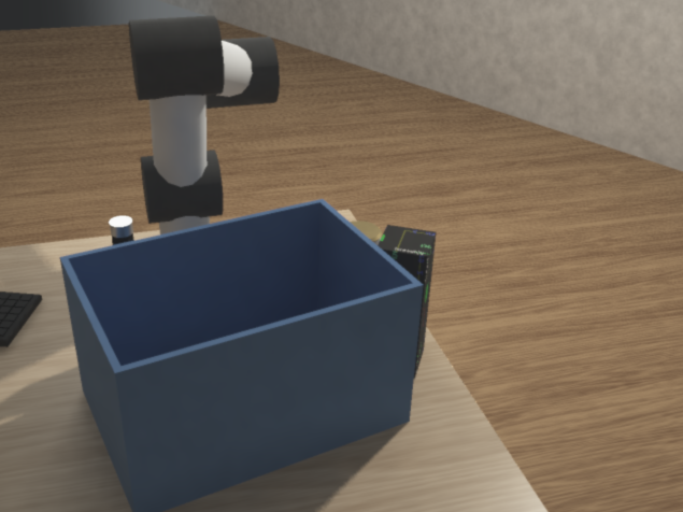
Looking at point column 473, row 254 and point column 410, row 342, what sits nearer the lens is point column 410, row 342.
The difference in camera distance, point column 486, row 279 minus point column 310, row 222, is 1.4 metres.
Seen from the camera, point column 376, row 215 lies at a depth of 3.0 metres.
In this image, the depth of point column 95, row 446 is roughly 1.0 metres.
